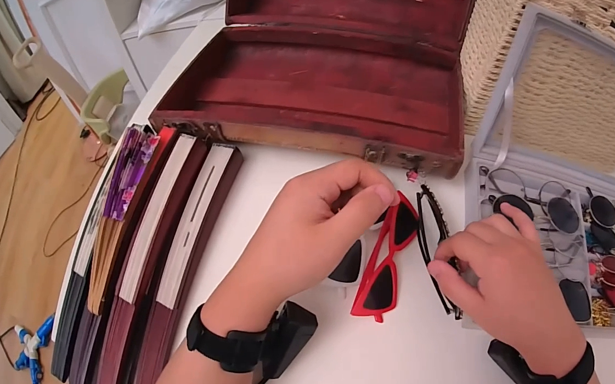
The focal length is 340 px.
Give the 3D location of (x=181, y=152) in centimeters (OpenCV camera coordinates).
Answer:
(-14.4, -4.9, 36.5)

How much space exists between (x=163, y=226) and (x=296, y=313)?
17.6 cm

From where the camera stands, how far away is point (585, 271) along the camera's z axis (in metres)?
0.286

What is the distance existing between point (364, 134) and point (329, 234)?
14.6 centimetres

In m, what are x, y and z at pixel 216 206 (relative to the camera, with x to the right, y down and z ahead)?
(-0.105, 0.014, 0.377)

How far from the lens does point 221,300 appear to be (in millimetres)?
235

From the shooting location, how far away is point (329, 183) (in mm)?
236

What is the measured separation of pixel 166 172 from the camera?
1.174 ft

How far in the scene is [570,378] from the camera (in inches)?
6.91

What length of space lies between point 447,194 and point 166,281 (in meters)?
0.335

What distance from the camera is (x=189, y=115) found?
0.383 metres

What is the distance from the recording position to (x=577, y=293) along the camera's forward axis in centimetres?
27.4

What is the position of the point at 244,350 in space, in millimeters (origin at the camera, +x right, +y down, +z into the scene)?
(-51, 114, 228)

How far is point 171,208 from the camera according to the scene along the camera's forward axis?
0.351m

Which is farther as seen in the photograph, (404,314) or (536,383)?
(404,314)

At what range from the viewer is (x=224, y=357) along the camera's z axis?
0.223 meters

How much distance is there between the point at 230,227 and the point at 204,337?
0.545ft

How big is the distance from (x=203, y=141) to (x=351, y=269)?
22.5 cm

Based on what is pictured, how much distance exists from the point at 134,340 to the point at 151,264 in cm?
8.4
